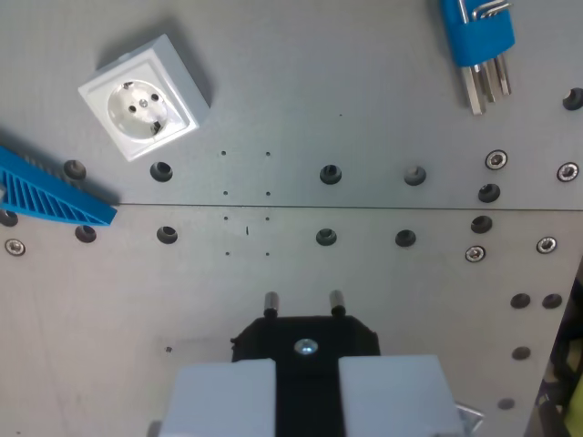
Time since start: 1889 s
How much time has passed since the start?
1889 seconds
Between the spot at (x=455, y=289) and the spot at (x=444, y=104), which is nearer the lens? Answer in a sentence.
Between the spot at (x=455, y=289) and the spot at (x=444, y=104), the nearer to the camera turns out to be the spot at (x=444, y=104).
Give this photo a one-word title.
Workbench
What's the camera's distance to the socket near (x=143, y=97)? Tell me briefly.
The socket near (x=143, y=97) is at a depth of 0.389 m.
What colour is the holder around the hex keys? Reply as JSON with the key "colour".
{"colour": "blue"}
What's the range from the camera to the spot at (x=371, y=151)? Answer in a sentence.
Looking through the camera, the spot at (x=371, y=151) is about 0.447 m away.
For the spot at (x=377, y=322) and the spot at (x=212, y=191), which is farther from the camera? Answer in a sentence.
Of the spot at (x=377, y=322) and the spot at (x=212, y=191), the camera is farther from the spot at (x=377, y=322).
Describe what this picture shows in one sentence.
A gripper hovers over a metal surface with drilled holes and screws, where a white power outlet, a set of hex keys and a blue plastic object lie near the edges.
